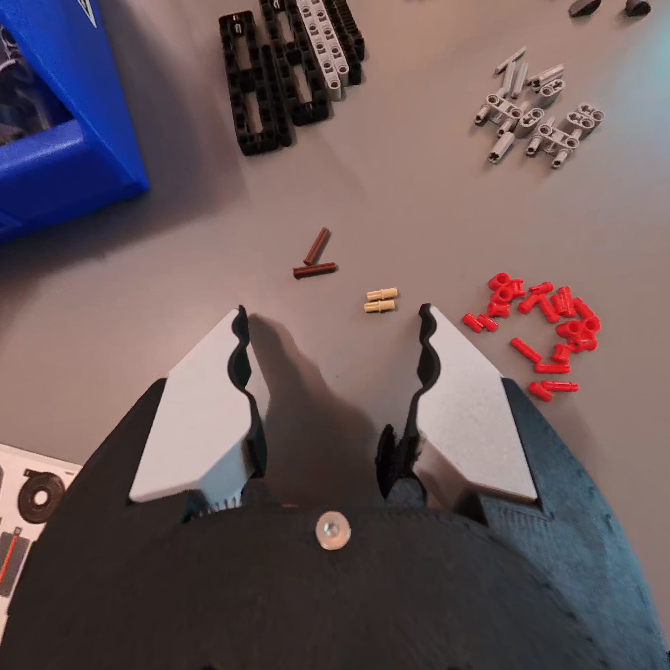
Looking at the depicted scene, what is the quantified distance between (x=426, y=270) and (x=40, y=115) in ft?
0.648

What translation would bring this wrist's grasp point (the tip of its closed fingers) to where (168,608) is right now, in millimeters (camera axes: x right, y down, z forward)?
(-24, 55, -111)

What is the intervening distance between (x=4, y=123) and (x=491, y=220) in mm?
236

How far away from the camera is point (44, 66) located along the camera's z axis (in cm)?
9.9

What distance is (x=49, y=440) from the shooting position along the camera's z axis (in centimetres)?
14.7

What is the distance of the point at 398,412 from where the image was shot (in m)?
0.141

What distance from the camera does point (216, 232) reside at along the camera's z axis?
0.544 feet

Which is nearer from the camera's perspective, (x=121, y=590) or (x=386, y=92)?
(x=121, y=590)

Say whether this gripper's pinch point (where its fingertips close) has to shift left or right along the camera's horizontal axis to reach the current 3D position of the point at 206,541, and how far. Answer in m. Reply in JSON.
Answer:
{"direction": "left", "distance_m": 0.022}

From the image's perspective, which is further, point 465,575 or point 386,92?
point 386,92

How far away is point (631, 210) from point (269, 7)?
0.256m

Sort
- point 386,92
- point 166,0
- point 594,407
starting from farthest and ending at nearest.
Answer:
point 166,0, point 386,92, point 594,407

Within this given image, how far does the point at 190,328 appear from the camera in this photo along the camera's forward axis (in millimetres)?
155

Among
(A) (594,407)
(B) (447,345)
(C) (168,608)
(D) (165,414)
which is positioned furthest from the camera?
(A) (594,407)

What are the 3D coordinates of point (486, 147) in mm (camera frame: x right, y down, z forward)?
(90, -111, 167)

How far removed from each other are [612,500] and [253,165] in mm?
257

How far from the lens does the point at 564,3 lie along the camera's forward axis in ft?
0.602

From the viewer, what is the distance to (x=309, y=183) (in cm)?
16.9

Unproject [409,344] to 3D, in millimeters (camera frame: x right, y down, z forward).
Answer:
(39, 5, 147)

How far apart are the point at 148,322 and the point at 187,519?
134 millimetres

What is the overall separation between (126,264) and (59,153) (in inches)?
2.27

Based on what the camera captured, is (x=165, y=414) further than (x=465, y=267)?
No

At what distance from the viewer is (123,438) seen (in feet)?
0.227

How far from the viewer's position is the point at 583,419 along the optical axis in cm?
13.6

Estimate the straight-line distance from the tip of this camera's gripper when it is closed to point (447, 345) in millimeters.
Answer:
67

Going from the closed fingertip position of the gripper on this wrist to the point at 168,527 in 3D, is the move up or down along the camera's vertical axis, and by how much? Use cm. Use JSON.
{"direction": "down", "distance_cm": 5.2}

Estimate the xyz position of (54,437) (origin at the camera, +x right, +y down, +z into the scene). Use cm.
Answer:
(-14.7, 5.4, 14.7)
